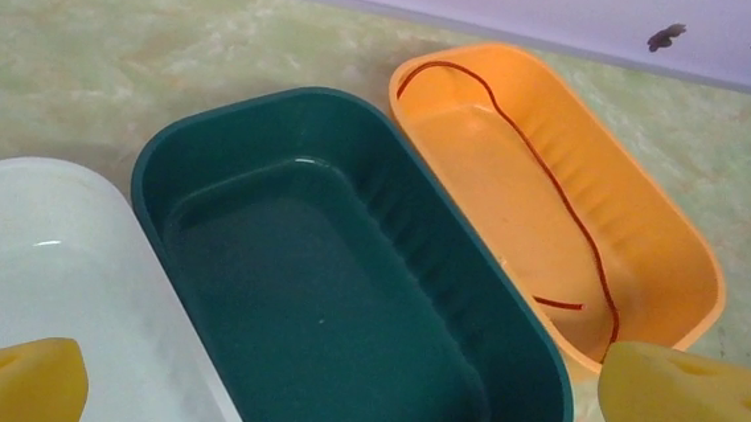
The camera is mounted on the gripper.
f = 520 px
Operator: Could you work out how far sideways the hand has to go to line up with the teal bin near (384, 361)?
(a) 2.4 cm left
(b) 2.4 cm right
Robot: (b) 2.4 cm right
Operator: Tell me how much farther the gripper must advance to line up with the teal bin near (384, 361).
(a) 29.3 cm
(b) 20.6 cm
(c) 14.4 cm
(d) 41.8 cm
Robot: (c) 14.4 cm
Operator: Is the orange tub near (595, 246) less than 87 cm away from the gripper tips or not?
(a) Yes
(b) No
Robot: (a) Yes
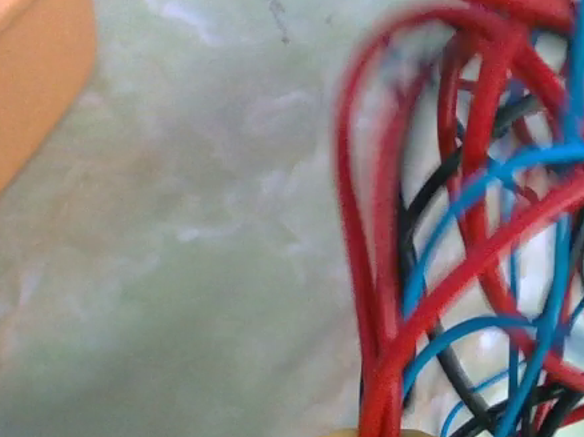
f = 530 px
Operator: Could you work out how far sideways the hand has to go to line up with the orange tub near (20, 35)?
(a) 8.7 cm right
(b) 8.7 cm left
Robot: (b) 8.7 cm left
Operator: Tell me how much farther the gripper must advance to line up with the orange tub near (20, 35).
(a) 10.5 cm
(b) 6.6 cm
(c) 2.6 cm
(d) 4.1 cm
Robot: (b) 6.6 cm
